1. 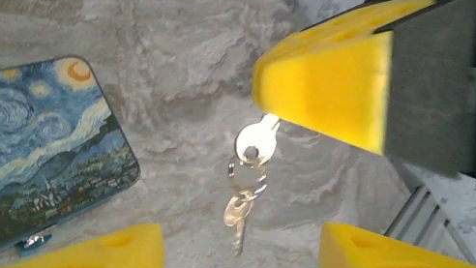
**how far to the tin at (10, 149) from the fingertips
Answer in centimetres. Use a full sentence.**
The distance separating the tin at (10, 149) from the fingertips is 25.2 cm.

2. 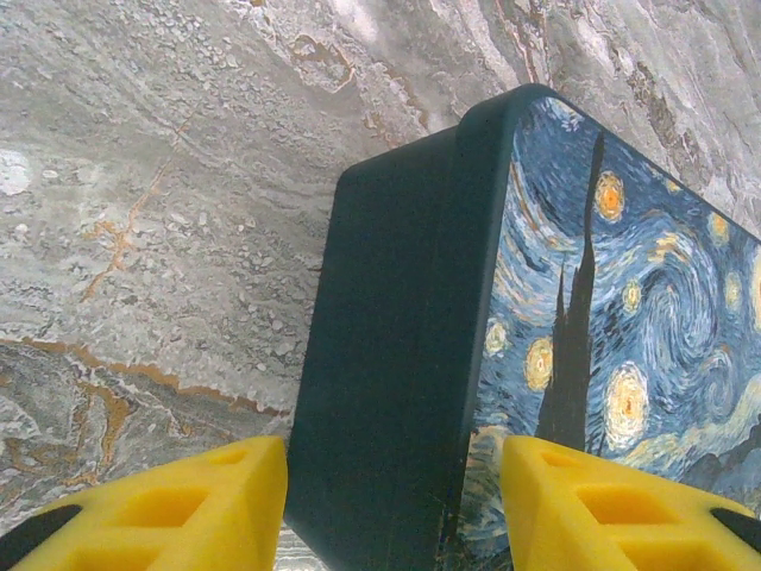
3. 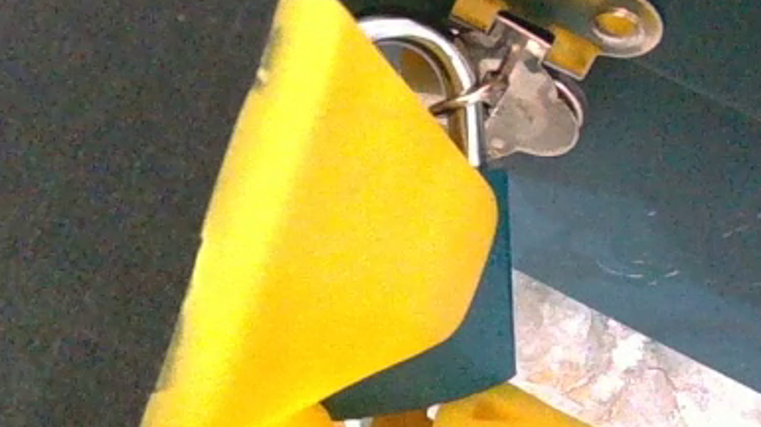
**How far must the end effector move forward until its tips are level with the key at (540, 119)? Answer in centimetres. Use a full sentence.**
Measured along the approach axis, the fingertips are short of the key at (540, 119) by 0.9 cm.

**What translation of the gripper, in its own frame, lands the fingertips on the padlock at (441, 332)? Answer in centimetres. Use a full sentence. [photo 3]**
For the tool tip to get to the padlock at (441, 332), move it 0.5 cm right, 2.1 cm up and 1.0 cm back.

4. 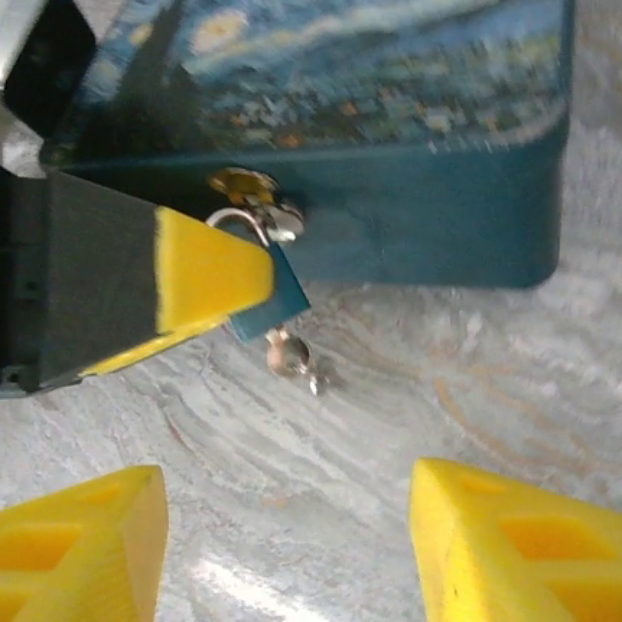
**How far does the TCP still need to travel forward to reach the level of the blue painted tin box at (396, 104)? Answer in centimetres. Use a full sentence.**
The remaining forward travel before the fingers are even with the blue painted tin box at (396, 104) is 8.1 cm.

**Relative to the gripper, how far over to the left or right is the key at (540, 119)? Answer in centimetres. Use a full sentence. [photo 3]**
The left/right displacement of the key at (540, 119) relative to the tool tip is 1.7 cm right.

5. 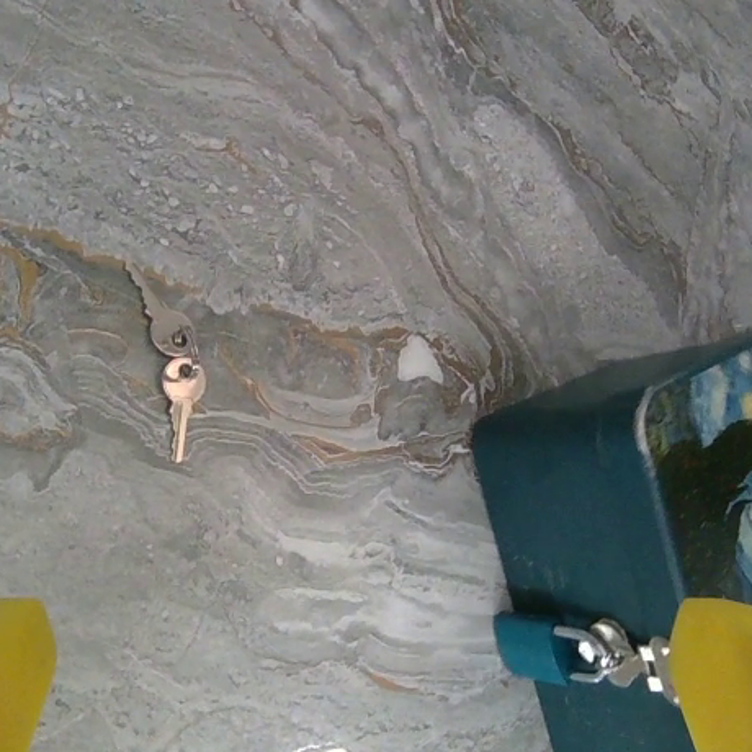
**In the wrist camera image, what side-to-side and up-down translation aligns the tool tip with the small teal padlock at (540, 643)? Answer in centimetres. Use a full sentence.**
The planar move that aligns the end effector with the small teal padlock at (540, 643) is 6.4 cm right and 10.4 cm down.

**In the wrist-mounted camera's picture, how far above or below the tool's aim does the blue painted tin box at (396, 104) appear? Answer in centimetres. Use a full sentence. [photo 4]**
In the gripper's own frame, the blue painted tin box at (396, 104)'s up/down displacement from the approach line is 5.0 cm up.

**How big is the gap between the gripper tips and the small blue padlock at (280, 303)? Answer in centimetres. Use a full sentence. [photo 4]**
The Euclidean distance from the gripper fingertips to the small blue padlock at (280, 303) is 8.4 cm.

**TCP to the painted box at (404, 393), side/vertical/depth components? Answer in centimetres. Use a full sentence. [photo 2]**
The arm brings its fingertips to the painted box at (404, 393) by translating the gripper 0.3 cm right, 0.6 cm up and 1.4 cm forward.

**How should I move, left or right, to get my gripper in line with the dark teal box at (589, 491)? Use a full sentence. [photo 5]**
With the gripper as reference, the dark teal box at (589, 491) sits to the right.

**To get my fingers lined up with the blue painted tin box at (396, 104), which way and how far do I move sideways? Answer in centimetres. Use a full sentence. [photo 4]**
The lateral shift required before the jaws line up with the blue painted tin box at (396, 104) is 2.9 cm right.

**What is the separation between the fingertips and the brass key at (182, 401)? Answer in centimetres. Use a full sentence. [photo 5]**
The straight-line distance between the gripper tips and the brass key at (182, 401) is 11.2 cm.

